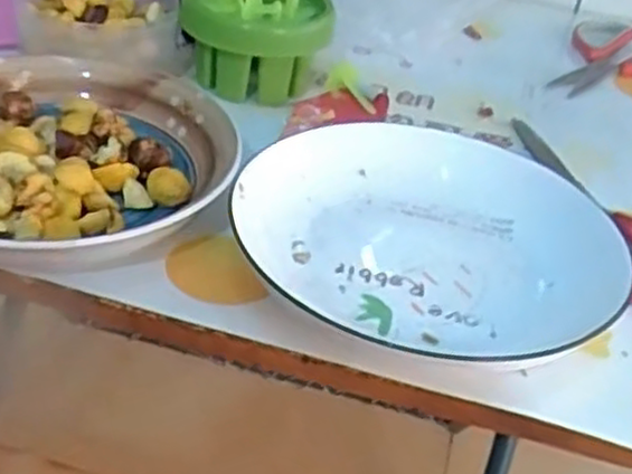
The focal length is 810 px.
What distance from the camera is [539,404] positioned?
1.204 ft

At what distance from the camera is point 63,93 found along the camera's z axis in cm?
50.2

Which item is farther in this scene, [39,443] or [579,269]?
[39,443]

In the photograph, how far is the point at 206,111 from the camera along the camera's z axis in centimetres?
48.1

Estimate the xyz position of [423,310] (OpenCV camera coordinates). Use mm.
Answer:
(52, 36, 397)

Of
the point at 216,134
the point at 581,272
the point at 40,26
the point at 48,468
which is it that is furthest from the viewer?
the point at 48,468

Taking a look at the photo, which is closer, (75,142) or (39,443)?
(75,142)

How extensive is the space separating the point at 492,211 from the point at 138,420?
22.71 inches

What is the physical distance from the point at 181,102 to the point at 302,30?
0.102 m

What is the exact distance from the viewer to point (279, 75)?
0.560 meters

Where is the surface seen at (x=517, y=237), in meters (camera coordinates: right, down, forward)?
(0.112, 0.000, 0.454)

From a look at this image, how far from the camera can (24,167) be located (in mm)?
406

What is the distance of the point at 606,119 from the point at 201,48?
0.311 m

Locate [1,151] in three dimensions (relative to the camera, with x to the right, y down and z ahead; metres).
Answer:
(-0.161, -0.044, 0.411)

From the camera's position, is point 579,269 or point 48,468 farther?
point 48,468

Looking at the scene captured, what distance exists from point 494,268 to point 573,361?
6.4 centimetres

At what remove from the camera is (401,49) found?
0.652m

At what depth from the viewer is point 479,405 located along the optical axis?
1.204 feet

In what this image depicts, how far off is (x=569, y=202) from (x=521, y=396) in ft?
0.422

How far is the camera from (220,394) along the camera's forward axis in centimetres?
92.1

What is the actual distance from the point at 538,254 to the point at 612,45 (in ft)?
1.200

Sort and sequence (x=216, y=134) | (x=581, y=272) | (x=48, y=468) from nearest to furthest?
1. (x=581, y=272)
2. (x=216, y=134)
3. (x=48, y=468)

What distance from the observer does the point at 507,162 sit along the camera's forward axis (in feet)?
1.565
